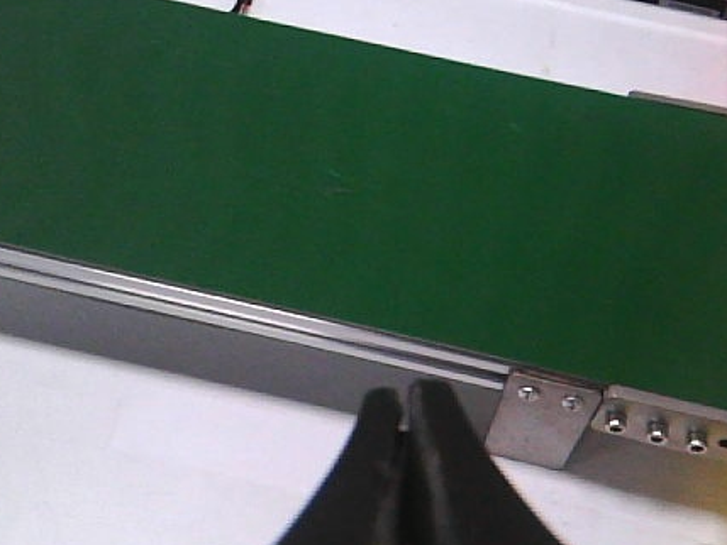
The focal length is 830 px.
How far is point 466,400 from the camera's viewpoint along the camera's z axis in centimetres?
31.9

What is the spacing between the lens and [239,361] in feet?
1.099

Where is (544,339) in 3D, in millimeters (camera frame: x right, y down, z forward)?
(65, 24, 299)

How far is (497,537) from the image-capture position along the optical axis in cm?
7.7

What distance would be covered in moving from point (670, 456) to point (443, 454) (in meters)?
0.286

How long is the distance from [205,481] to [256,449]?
0.023 m

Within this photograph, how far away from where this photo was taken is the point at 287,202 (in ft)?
1.079

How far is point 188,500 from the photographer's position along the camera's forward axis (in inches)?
13.10

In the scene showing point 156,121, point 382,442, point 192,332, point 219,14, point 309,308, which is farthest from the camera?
point 219,14

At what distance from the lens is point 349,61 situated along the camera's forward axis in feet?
1.226

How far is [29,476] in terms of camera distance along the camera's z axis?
1.100 feet

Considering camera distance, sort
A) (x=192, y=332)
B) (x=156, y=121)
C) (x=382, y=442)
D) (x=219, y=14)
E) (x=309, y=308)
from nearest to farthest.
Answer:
(x=382, y=442), (x=309, y=308), (x=192, y=332), (x=156, y=121), (x=219, y=14)

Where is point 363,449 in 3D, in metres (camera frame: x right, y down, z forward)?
(0.000, 0.020, 0.094)

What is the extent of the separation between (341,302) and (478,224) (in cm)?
6.5

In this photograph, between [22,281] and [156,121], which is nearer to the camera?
[22,281]

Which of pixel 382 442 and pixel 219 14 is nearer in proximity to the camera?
pixel 382 442

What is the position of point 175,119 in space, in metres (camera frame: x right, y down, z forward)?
(-0.078, -0.064, 0.350)

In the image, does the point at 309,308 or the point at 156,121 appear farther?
the point at 156,121

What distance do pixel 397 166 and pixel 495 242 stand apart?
0.174 feet

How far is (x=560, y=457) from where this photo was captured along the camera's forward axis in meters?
0.334

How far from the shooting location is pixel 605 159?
349mm

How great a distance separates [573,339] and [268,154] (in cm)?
14.2

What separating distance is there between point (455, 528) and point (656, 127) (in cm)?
31.9
